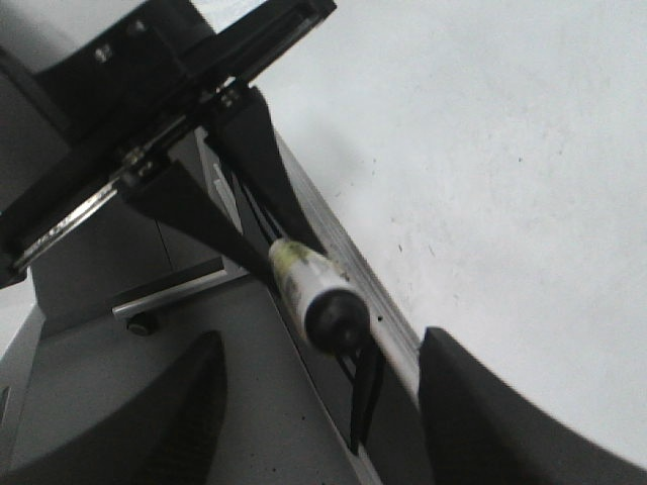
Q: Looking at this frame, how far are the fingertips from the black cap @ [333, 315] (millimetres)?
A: 12
